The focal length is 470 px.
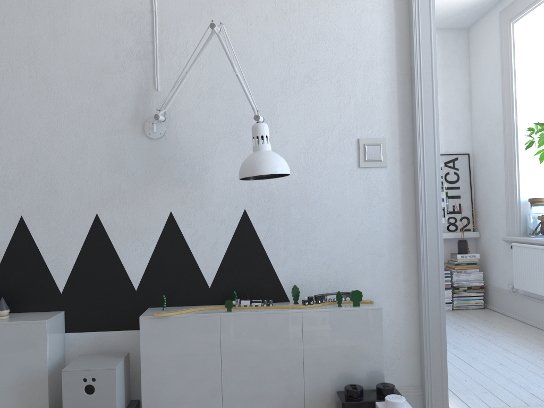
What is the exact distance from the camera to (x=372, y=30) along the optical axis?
209cm

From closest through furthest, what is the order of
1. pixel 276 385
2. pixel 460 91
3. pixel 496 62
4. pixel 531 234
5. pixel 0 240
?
pixel 276 385
pixel 0 240
pixel 531 234
pixel 496 62
pixel 460 91

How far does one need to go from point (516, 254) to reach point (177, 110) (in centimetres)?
338

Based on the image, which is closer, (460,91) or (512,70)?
(512,70)

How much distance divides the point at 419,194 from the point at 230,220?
83 centimetres

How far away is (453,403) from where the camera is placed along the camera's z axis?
8.03 ft

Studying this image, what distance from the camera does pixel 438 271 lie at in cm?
205

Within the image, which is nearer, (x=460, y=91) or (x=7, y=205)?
(x=7, y=205)

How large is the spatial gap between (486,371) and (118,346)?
2.21 metres

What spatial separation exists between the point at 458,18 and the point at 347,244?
3.71 m

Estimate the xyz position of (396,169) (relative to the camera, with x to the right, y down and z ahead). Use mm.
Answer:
(551, -172, 2092)

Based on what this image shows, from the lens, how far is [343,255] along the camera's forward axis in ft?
6.81

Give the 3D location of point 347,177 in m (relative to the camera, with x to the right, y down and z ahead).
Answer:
(0.33, -0.14, 2.08)

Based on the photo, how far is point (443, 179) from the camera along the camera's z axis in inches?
196

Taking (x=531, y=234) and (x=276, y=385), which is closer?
(x=276, y=385)

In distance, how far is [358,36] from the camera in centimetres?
209

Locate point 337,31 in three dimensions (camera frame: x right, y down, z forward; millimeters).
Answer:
(291, -781, 2088)

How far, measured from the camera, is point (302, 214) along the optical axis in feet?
6.78

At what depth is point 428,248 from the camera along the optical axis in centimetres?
205

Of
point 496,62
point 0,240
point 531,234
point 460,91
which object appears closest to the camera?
point 0,240

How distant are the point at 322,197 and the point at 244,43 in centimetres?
76

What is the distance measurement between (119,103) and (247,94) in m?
0.60

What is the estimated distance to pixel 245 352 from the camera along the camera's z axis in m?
1.87
